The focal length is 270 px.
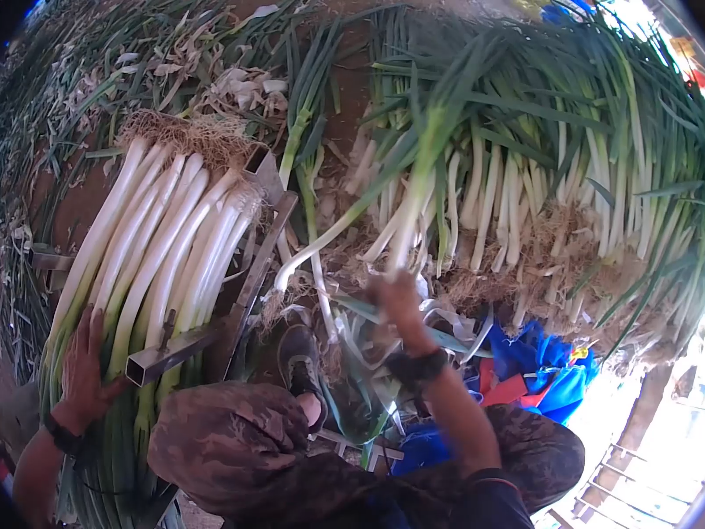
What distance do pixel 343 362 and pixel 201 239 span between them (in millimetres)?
455

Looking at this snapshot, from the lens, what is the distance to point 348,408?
642mm

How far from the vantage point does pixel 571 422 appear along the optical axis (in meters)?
0.83

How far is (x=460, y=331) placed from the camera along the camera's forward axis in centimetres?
68.7

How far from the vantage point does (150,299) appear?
1.043 ft

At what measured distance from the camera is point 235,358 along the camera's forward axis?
0.61 m

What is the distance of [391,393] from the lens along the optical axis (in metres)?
0.65

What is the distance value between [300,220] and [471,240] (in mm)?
422

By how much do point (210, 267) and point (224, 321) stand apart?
126mm

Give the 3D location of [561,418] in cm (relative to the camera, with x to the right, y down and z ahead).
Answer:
(76.4, 56.0, 64.4)

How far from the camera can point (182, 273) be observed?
35.7 cm

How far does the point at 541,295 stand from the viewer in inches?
23.74

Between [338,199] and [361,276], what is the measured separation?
0.703ft

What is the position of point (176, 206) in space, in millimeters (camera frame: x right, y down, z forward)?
(-268, -89, 343)

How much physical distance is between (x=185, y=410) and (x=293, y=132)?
631 mm

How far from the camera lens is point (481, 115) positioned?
0.57 m

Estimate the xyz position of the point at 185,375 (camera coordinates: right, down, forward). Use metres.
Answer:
(-0.263, 0.172, 0.339)

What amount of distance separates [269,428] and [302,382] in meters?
0.33
